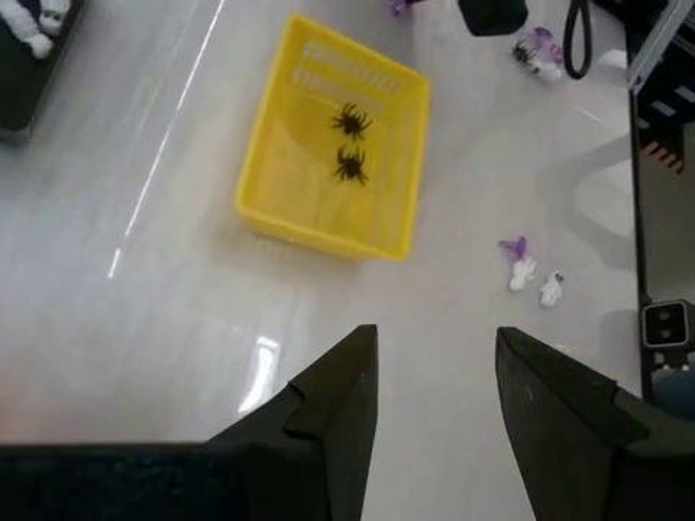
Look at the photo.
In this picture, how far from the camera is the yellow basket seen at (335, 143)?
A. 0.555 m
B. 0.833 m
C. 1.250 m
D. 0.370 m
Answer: D
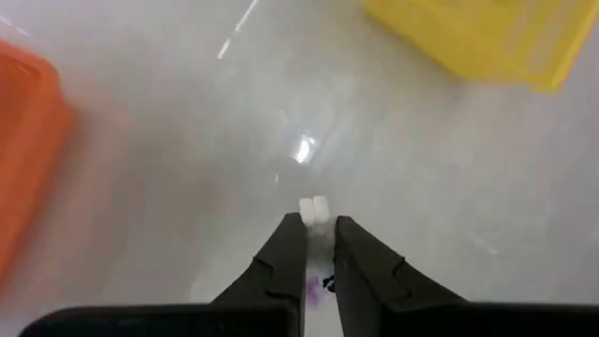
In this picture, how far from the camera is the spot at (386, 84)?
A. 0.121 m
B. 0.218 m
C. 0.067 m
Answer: B
